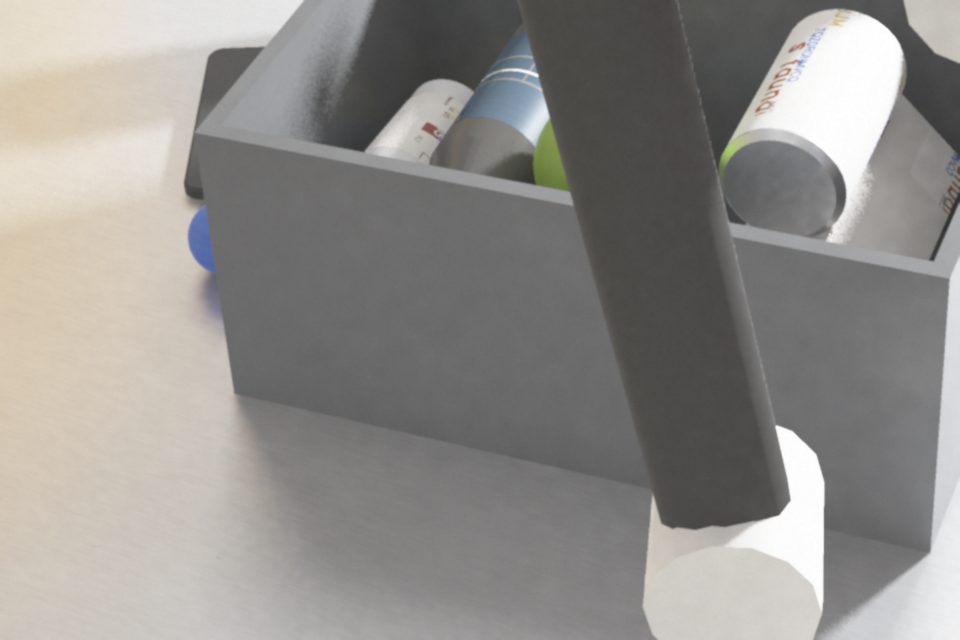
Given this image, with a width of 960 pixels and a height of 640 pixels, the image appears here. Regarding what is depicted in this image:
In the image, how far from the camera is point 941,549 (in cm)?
127.2

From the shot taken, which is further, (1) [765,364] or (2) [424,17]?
(2) [424,17]

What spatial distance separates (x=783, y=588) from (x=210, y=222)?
41.4 cm

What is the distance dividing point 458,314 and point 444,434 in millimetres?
84

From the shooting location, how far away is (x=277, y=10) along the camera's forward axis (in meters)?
1.69

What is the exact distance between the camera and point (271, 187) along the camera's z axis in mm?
1291

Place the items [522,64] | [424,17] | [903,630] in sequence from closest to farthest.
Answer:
[903,630], [522,64], [424,17]

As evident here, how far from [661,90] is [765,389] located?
0.16 metres

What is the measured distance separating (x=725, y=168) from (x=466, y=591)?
24.5 cm

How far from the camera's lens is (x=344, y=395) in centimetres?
136.2

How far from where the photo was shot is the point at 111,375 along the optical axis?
141.3cm

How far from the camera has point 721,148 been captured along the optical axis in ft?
4.88

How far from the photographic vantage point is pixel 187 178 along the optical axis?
1.54 meters

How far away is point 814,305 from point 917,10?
27.2 centimetres

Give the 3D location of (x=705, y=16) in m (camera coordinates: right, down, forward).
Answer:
(0.124, -0.167, 1.437)

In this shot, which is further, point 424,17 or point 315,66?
point 424,17

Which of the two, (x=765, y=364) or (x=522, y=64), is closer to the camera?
(x=765, y=364)

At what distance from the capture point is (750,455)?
102.1 cm

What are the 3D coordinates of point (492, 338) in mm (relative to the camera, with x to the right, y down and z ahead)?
(6, 9, 1296)

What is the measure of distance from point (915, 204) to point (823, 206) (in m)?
0.09

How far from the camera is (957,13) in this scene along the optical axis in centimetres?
95.2

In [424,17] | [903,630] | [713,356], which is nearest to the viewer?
[713,356]

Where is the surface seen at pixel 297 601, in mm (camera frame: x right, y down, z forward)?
(-89, 137, 1270)
